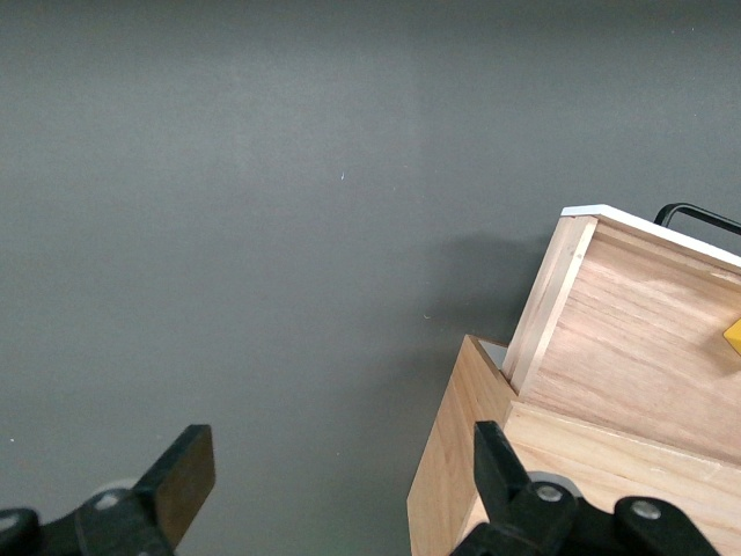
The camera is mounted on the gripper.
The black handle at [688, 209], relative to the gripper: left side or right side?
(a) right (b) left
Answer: a
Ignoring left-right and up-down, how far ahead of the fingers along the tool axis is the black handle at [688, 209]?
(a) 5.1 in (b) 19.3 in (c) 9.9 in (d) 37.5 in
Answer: c
